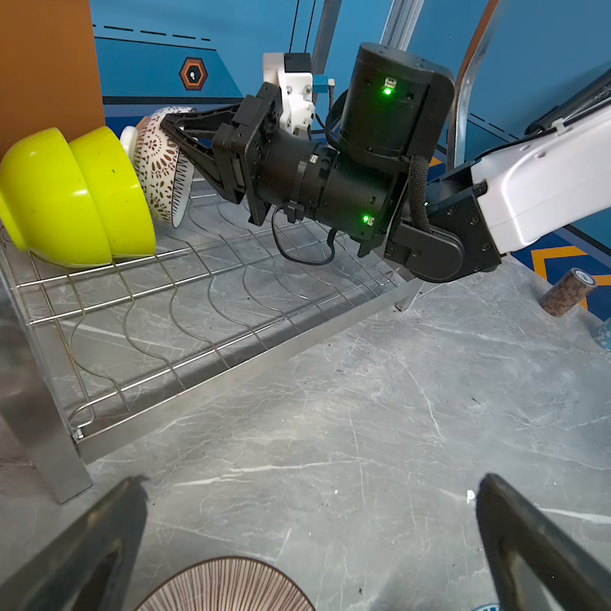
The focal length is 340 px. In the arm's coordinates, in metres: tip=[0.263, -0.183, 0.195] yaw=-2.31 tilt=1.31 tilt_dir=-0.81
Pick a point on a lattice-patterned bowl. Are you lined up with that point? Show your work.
Lattice-patterned bowl: pixel (158, 168)
Where the gripper would land, going straight down: (246, 594)
Error right in the image ≈ -0.123 m
Error up in the image ≈ 0.252 m
Image right, in the arm's axes = (cos(yaw), sin(yaw)) = (cos(-2.31), sin(-2.31)) = (-0.674, -0.739)
Image up, in the arm's axes = (-sin(yaw), cos(yaw)) = (0.739, -0.674)
Move = error right × image right + error up × image up = -0.123 × (-0.674, -0.739) + 0.252 × (0.739, -0.674) = (0.269, -0.079) m
Goal = tip + move = (0.263, -0.183) + (0.269, -0.079) = (0.532, -0.262) m
Length of the move = √(0.269² + (-0.079)²) = 0.280 m
Lined up (within 0.02 m)? 0.280 ≥ 0.02, so no
